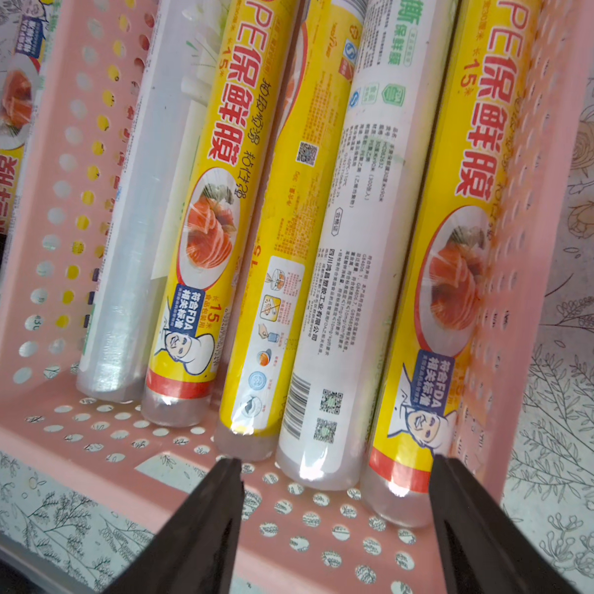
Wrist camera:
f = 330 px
Question: What's the left-right, up-down, front-back correction to get the jaws on the pink basket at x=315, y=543 in cm? Reply in plain English.
Answer: It needs 0.9 cm to the left, 7.2 cm down and 2.4 cm forward.

